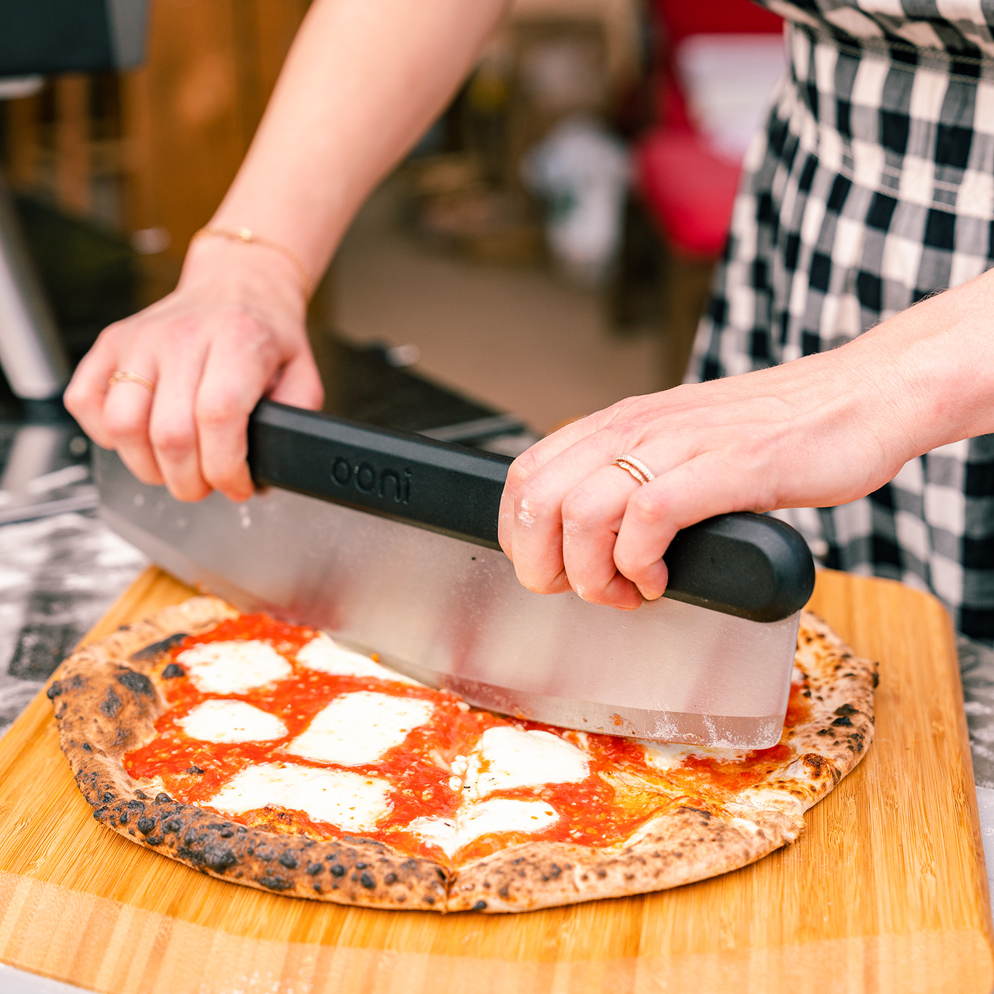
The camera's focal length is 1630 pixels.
Input: For this image, determine the depth of the gold bracelet. Measure in m.
Output: 0.76 m.
Input: For this image, determine the depth of the pizza rocker knife. Measure in m.
Output: 0.65 m.
Input: For this image, determine the depth of the pizza. Measure in m.
Output: 0.63 m.
